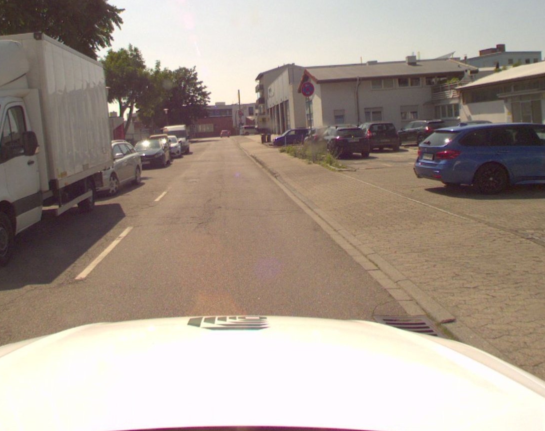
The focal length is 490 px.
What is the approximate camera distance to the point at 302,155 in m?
22.6

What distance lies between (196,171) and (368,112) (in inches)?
1256

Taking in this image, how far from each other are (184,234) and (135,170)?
329 inches

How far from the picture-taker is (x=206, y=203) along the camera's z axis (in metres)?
10.5

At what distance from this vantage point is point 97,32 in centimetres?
2360

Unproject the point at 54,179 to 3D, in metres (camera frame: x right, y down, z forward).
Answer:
(-3.50, -0.55, 7.42)

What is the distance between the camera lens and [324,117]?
42269 millimetres

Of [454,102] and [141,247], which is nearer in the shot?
[141,247]

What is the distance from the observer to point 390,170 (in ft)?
51.5

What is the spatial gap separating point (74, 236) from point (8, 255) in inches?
68.9

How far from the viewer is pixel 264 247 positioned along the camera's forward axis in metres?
6.68

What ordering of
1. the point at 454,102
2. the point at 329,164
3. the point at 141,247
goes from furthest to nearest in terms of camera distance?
the point at 454,102, the point at 329,164, the point at 141,247

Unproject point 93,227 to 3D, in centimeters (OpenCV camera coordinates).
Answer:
(-321, 20, 845)

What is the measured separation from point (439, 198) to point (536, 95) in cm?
1971

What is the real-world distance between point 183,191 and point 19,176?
6388mm

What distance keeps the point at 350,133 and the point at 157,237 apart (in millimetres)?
15887

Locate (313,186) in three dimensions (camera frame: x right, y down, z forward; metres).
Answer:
(0.97, -0.76, 12.68)

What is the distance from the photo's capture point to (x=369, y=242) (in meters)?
6.83

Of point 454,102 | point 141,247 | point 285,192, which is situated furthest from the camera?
point 454,102

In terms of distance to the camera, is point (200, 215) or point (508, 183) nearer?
point (200, 215)

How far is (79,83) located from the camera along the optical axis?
8.94 metres

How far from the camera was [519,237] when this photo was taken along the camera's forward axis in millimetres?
6571

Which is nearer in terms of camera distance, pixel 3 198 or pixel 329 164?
pixel 3 198
